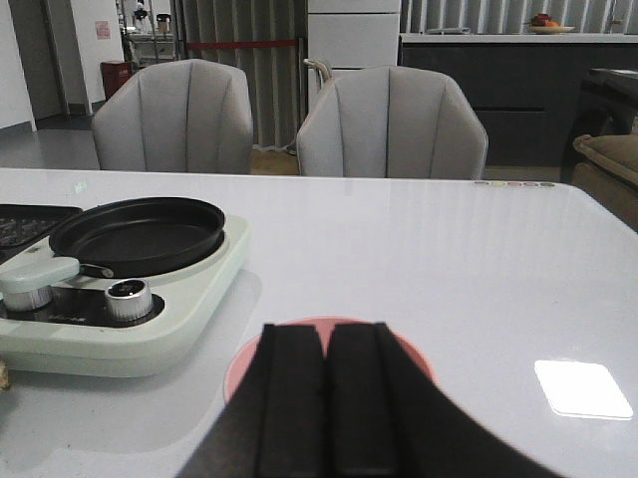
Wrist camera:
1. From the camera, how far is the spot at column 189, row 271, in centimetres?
approx. 45.2 centimetres
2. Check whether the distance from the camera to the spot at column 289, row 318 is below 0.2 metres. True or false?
false
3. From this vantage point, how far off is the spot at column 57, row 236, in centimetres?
approx. 48.0 centimetres
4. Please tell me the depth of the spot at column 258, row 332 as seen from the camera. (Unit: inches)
approx. 18.2 inches
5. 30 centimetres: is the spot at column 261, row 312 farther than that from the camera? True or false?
true
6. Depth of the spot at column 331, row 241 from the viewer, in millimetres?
approx. 664 millimetres
